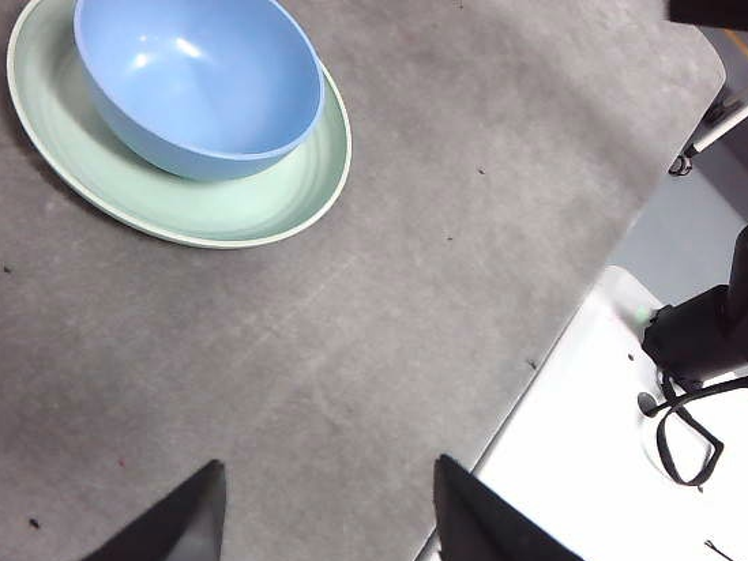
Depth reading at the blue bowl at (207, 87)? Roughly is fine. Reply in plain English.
Close to 0.40 meters.
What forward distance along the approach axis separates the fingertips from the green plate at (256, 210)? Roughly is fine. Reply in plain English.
Looks like 0.28 meters.
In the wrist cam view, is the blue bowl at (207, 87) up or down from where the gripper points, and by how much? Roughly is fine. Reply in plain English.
It's 0.08 meters up.
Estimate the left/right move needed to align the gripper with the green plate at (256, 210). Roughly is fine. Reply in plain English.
Should be 0.05 meters to the left.
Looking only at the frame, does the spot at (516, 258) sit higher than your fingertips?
Yes.
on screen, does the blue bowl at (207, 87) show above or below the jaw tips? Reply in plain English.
The blue bowl at (207, 87) appears above the jaw tips in the picture.
